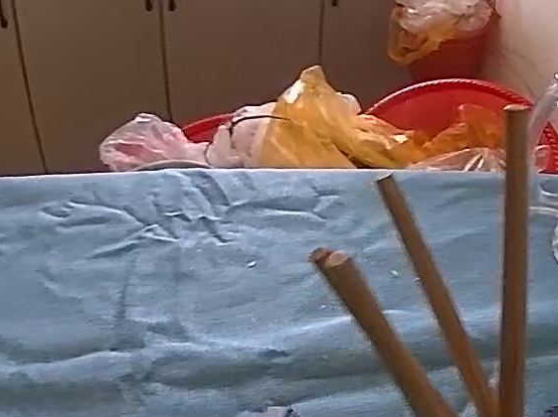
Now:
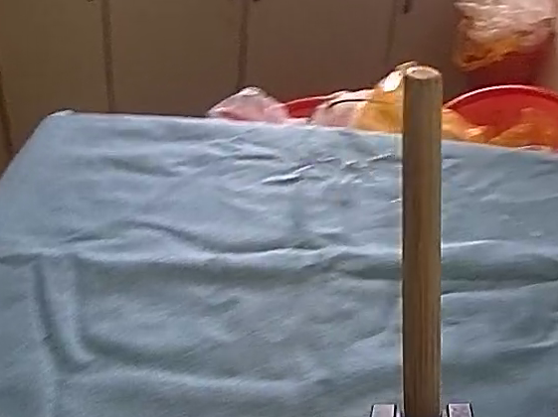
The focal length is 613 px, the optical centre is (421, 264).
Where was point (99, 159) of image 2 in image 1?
out of view
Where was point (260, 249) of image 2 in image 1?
[71, 355]
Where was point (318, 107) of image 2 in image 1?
[219, 129]
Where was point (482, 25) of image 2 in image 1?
[415, 12]
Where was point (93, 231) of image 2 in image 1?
out of view
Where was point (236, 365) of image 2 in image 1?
out of view
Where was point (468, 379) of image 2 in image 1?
out of view
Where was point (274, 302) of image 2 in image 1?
out of view
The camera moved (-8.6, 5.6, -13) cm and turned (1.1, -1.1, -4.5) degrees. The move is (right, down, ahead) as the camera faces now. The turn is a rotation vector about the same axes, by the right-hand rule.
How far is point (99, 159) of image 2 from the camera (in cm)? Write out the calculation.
In image 1: out of view, so can't triangulate
Depth by eye ≈ 50.6 cm
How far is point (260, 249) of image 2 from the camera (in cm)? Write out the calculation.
In image 1: (71, 355)
Lens distortion: too large to triangulate
Depth by eye ≈ 45.8 cm
